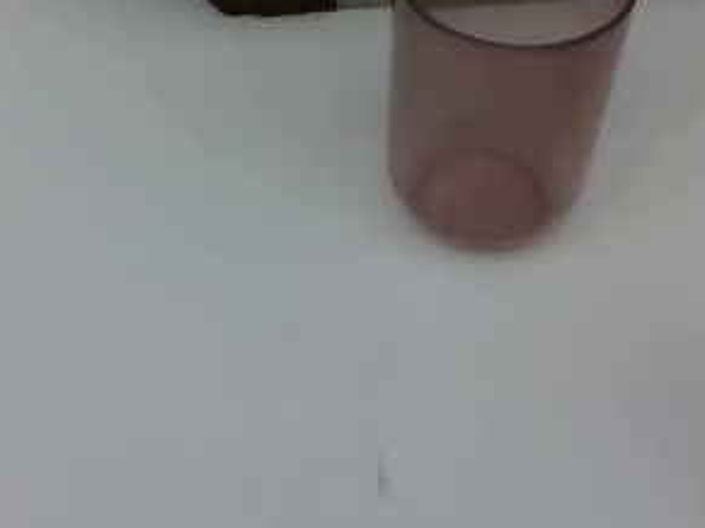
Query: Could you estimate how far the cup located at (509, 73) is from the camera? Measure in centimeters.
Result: 41.1cm.
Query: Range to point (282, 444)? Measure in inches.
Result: Estimated at 17.3in.
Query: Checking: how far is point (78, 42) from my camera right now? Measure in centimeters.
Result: 54.3cm or so.
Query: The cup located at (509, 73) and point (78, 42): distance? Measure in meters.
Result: 0.198m
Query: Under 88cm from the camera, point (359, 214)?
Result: yes
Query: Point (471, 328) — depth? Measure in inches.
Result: I'd estimate 18.4in.
